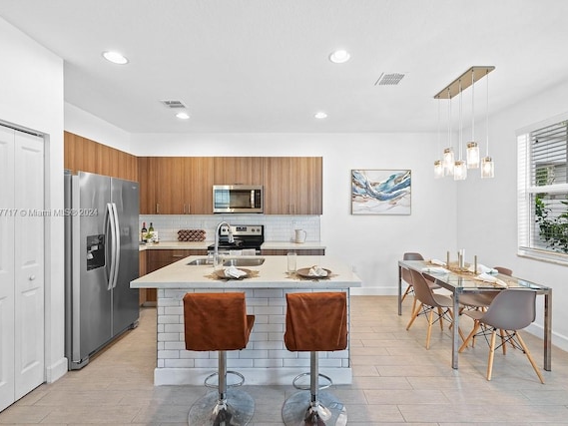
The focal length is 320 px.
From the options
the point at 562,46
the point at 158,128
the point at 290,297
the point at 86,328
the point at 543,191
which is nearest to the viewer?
the point at 290,297

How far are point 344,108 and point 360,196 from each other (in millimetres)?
1691

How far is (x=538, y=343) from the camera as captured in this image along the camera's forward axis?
3.30m

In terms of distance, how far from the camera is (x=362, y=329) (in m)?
3.73

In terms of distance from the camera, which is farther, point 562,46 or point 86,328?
point 86,328

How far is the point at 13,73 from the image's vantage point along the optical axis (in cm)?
229

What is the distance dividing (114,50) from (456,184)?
5002 mm

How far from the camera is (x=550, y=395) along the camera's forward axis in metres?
2.37

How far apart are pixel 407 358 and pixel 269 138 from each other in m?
3.67

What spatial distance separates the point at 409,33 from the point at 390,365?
271 centimetres

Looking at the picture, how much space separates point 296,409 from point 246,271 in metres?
1.02

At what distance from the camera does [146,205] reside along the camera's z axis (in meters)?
5.04

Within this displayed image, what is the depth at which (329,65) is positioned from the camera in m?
2.80

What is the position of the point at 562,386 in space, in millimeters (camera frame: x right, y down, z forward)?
(2176, 1357, 2485)

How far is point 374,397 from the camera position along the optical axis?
2.39m

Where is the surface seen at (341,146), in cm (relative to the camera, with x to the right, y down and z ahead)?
(94, -108, 524)

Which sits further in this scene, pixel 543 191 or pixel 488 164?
pixel 543 191

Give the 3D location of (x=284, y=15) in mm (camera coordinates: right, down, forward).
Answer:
(1, -1281, 2100)

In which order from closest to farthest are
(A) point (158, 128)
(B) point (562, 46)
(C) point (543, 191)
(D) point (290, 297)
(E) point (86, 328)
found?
(D) point (290, 297) < (B) point (562, 46) < (E) point (86, 328) < (C) point (543, 191) < (A) point (158, 128)

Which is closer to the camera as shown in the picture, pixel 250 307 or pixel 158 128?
pixel 250 307

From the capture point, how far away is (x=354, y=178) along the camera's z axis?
520cm

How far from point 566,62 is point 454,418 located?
299 cm

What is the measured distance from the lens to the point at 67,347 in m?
2.84
